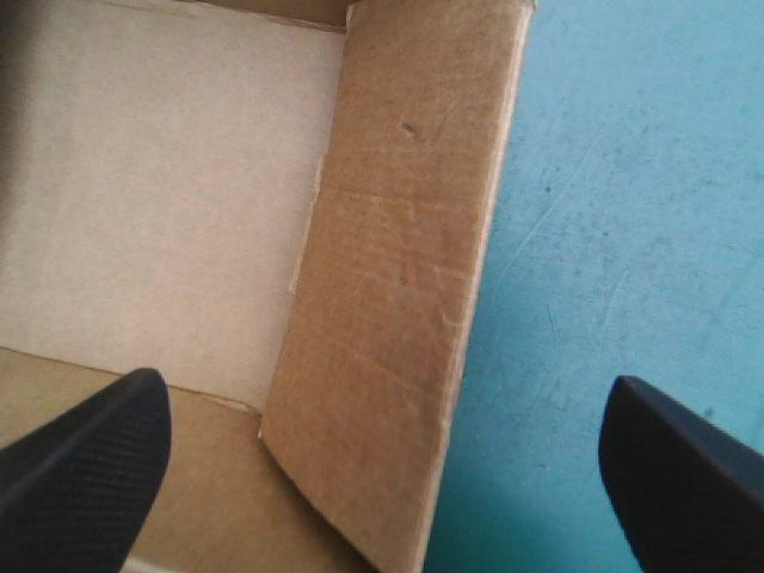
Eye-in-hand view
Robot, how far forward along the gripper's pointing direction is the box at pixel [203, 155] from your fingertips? 6.6 inches
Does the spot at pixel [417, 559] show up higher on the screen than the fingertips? no
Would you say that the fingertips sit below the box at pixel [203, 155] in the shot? yes
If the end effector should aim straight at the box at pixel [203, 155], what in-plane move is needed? 3.3 inches left / 0.8 inches up
